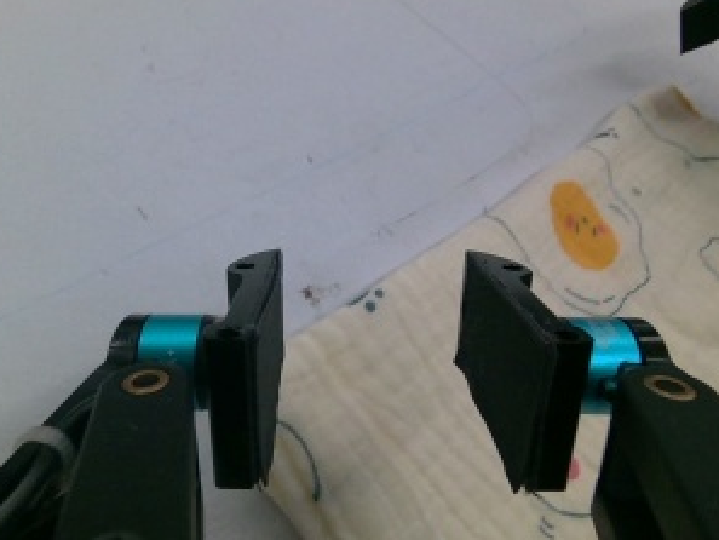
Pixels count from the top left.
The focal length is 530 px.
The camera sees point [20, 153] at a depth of 6.2 inches.
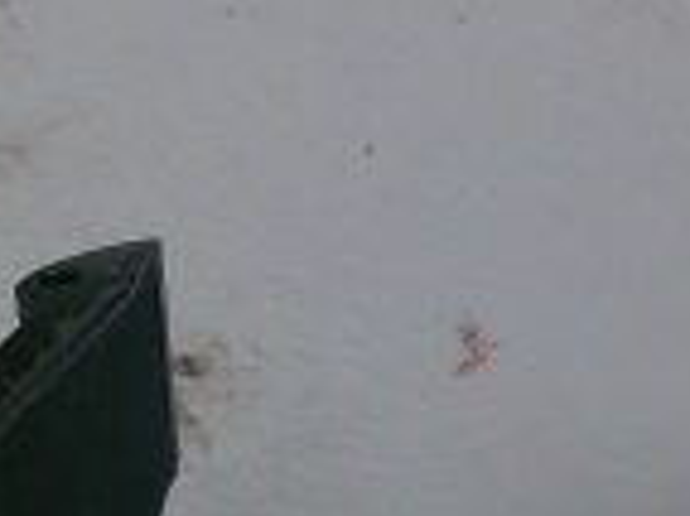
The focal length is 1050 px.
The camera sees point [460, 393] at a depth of 7.1 inches.
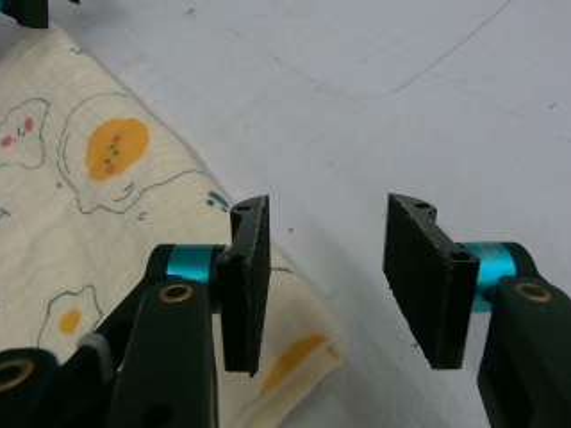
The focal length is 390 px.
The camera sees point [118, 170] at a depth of 6.9 inches.
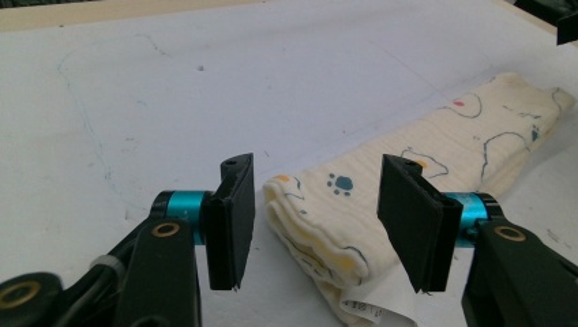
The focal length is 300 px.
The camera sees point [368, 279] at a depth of 4.9 inches.
